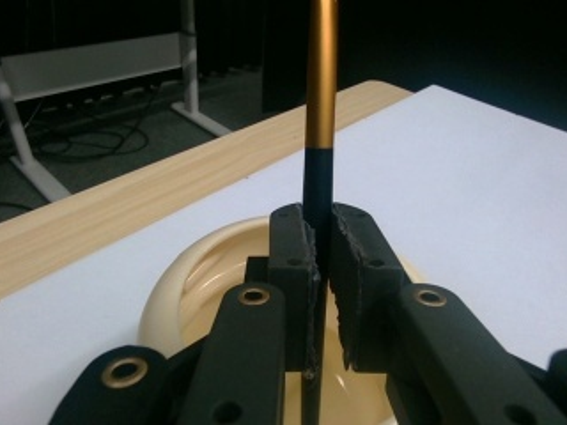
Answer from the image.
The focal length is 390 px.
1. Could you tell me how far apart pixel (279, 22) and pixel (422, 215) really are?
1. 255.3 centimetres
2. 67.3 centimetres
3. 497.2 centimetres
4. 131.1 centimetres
4
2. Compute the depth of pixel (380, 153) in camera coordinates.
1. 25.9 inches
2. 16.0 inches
2
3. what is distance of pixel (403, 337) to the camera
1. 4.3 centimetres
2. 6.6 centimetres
2
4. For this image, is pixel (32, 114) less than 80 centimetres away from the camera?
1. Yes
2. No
2
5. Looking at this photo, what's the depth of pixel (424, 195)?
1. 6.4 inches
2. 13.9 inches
2
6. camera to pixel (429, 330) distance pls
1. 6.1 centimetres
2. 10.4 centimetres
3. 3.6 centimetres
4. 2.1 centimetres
1
